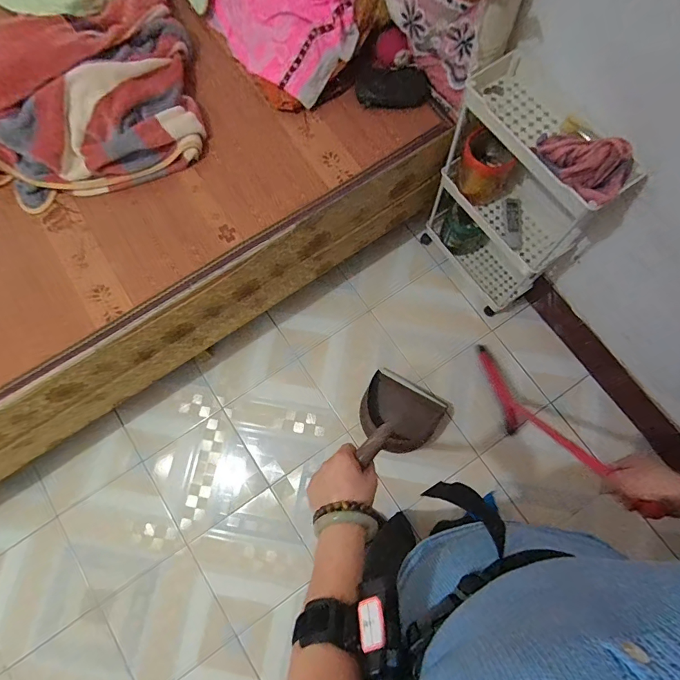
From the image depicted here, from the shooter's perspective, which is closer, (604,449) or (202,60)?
(202,60)

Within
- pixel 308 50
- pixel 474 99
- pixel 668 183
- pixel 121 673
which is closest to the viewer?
pixel 668 183

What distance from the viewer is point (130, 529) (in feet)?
4.061

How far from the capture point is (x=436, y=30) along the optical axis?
36.73 inches

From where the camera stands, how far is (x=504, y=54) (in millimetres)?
902

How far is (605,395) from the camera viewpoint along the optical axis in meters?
1.310

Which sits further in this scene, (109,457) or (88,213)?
(109,457)

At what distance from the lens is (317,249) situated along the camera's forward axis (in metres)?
1.157

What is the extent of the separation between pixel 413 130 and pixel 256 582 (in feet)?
4.516

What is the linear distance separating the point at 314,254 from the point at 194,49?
2.301ft

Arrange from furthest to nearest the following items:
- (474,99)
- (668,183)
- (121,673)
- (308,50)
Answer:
1. (121,673)
2. (308,50)
3. (474,99)
4. (668,183)

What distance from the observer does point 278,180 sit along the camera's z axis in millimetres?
1045

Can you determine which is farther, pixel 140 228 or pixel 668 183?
pixel 140 228

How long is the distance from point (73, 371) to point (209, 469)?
52.6 cm

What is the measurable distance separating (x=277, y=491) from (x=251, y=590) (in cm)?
29.7

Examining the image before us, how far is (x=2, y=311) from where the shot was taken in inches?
38.79

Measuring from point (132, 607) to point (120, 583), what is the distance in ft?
0.257

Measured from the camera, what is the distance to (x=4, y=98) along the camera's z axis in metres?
0.994

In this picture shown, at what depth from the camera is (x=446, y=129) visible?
1.062m

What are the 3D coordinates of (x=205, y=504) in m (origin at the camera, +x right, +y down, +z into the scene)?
(-0.427, 0.526, 1.265)

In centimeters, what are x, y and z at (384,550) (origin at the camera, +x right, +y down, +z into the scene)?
(13.9, 65.9, 121.2)

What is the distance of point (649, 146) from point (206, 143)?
3.344ft

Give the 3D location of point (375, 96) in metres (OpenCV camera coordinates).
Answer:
(0.097, -0.652, 1.092)
